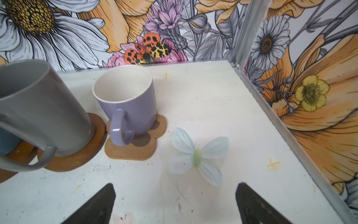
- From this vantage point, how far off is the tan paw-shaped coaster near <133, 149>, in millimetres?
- 218 mm
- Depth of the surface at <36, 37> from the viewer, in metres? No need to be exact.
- 0.34 m
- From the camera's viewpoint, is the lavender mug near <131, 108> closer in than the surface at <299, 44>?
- yes
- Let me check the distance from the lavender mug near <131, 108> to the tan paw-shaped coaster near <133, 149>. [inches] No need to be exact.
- 3 in
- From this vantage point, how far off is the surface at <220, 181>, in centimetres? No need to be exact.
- 19 cm
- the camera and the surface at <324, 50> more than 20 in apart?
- no
